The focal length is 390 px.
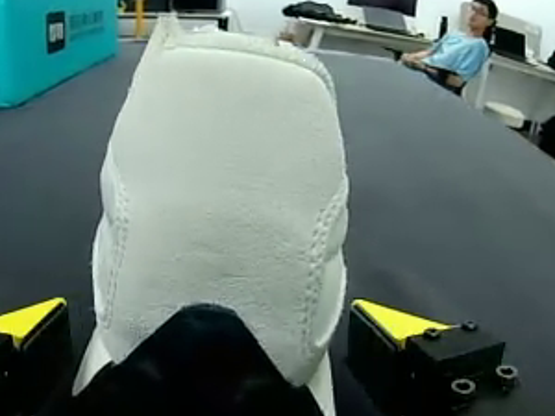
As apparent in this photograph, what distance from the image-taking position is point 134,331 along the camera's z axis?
78mm

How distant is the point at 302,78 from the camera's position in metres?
0.073

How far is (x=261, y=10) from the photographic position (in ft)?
9.419

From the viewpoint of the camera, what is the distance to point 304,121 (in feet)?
0.245

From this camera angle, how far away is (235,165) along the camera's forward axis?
0.073 meters

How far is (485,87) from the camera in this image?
3.127 meters

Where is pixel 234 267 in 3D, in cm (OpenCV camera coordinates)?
(-0.8, 1.2, 7.6)

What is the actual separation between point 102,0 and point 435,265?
662 mm

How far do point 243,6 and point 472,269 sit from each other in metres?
3.130

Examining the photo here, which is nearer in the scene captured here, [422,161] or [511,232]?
[511,232]

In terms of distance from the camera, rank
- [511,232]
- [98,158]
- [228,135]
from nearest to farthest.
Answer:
[228,135]
[511,232]
[98,158]

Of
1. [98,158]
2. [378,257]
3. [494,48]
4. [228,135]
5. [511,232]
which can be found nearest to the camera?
[228,135]

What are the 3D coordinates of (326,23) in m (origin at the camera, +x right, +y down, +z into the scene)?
(0.379, -1.269, 2.503)

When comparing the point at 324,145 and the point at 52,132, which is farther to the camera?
the point at 52,132

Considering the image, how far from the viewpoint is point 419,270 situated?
21.0 centimetres

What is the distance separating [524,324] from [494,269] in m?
0.049

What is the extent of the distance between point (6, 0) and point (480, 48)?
7.548 ft

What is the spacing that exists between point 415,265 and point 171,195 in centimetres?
17.8

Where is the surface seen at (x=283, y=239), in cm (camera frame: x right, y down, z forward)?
(0.1, 0.6, 7.8)

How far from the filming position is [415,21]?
2.928 m

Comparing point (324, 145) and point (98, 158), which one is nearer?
point (324, 145)

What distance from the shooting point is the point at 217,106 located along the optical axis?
70 millimetres
